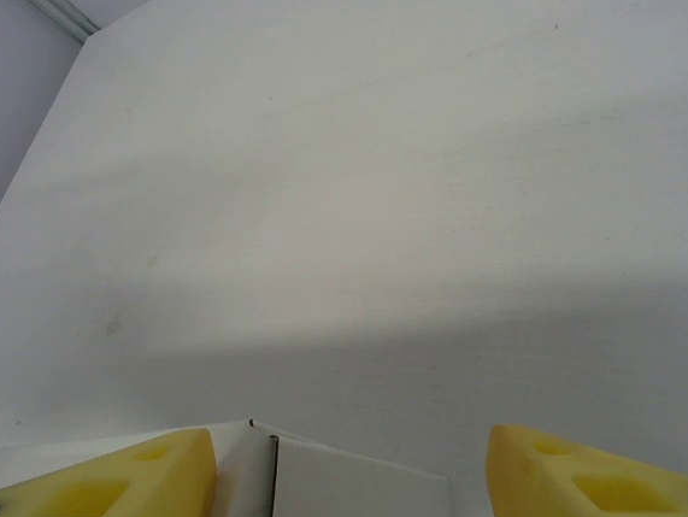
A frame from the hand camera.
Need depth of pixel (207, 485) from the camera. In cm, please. About 8.9 cm
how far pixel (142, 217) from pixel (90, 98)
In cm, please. About 29.2 cm
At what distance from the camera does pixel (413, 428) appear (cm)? About 18.1 cm
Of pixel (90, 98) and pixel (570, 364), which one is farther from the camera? Pixel (90, 98)
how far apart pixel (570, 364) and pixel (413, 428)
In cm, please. About 6.2 cm
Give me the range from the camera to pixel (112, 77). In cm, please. About 54.7 cm
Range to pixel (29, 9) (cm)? About 63.1 cm
